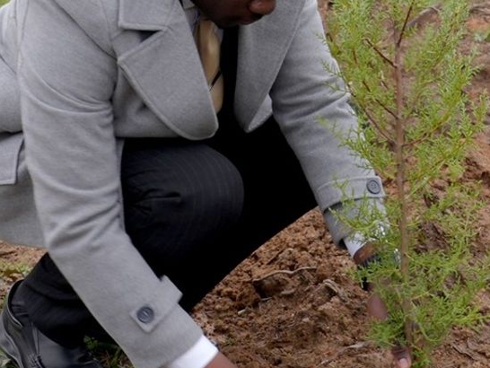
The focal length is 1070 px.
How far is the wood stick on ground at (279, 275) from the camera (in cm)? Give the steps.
Opposite edges: (250, 279), (317, 268)
Actual span ≈ 21.2 cm
Apparent span = √((317 − 250)² + (279 − 268)²) = 68 px
Distance = focal length × actual span / apparent span = 1070 × 21.2 / 68 = 333.6 cm
